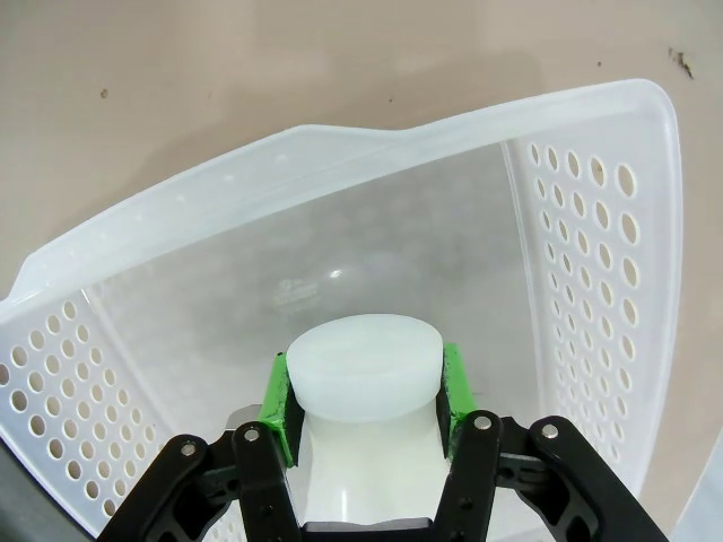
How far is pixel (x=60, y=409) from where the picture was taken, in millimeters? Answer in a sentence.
It's roughly 127 mm from the lens.
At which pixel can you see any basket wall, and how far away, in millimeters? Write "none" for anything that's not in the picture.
(x=588, y=226), 107 mm
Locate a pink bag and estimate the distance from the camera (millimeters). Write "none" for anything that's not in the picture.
none
